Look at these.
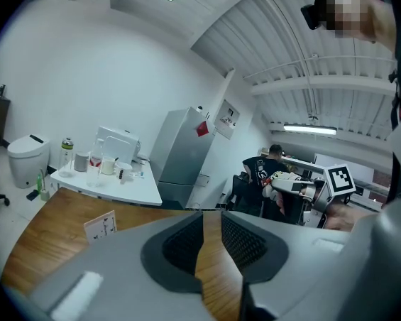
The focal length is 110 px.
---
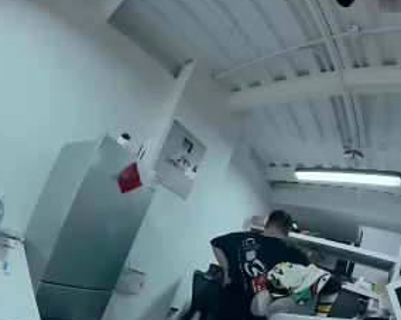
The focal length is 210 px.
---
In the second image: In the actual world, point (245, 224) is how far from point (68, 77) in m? 2.89
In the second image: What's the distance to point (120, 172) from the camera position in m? 1.17
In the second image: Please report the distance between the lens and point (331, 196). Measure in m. 3.41
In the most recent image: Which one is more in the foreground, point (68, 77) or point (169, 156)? point (68, 77)
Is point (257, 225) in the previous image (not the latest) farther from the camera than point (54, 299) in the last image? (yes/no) no
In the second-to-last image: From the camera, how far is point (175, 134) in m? 1.09
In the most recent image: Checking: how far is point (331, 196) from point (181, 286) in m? 2.82
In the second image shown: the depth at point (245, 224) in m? 3.20
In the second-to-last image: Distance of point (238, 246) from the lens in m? 0.07
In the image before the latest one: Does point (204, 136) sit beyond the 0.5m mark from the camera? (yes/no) yes
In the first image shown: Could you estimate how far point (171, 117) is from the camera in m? 1.32
